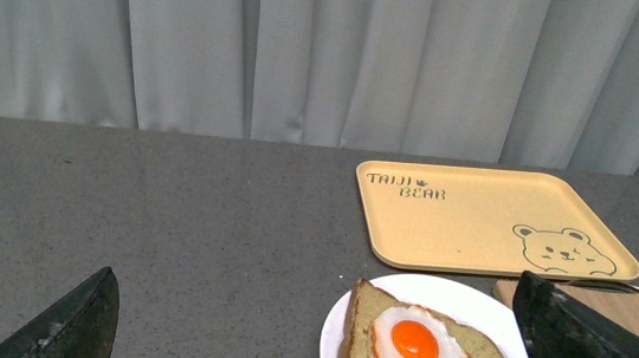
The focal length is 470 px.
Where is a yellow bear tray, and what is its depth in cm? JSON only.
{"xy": [437, 217], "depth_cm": 61.2}
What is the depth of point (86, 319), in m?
0.081
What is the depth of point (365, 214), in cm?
59.2
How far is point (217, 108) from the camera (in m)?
0.736
